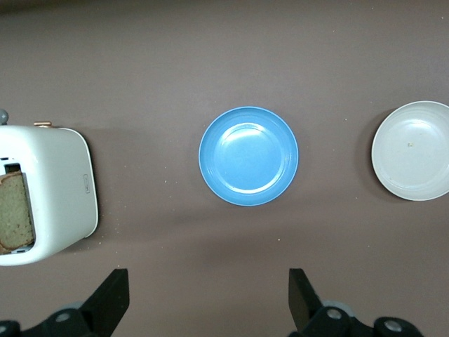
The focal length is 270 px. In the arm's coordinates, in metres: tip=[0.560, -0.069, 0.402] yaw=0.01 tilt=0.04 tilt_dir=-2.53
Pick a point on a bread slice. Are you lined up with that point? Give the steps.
Bread slice: pixel (16, 228)
Where the gripper would land: (228, 180)
Error right in the picture ≈ -0.307 m
Error up in the picture ≈ -0.041 m
Picture right, in the arm's axes = (cos(yaw), sin(yaw)) = (cos(0.01), sin(0.01)) = (1.000, 0.010)
Picture up, in the arm's axes = (-sin(yaw), cos(yaw)) = (-0.010, 1.000)
Move = error right × picture right + error up × picture up = -0.307 × (1.000, 0.010) + (-0.041) × (-0.010, 1.000) = (-0.307, -0.044) m
New position = tip + move = (0.560, -0.069) + (-0.307, -0.044) = (0.253, -0.113) m
Length of the move = √((-0.307)² + (-0.044)²) = 0.310 m
Lined up (within 0.02 m)? 0.310 ≥ 0.02, so no
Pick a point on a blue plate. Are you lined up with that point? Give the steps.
Blue plate: pixel (248, 156)
Where the gripper would land: (228, 180)
Error right in the picture ≈ 0.042 m
Error up in the picture ≈ 0.049 m
Picture right, in the arm's axes = (cos(yaw), sin(yaw)) = (cos(0.01), sin(0.01)) = (1.000, 0.010)
Picture up, in the arm's axes = (-sin(yaw), cos(yaw)) = (-0.010, 1.000)
Move = error right × picture right + error up × picture up = 0.042 × (1.000, 0.010) + 0.049 × (-0.010, 1.000) = (0.042, 0.049) m
New position = tip + move = (0.560, -0.069) + (0.042, 0.049) = (0.602, -0.020) m
Length of the move = √(0.042² + 0.049²) = 0.065 m
Lined up (within 0.02 m)? 0.065 ≥ 0.02, so no
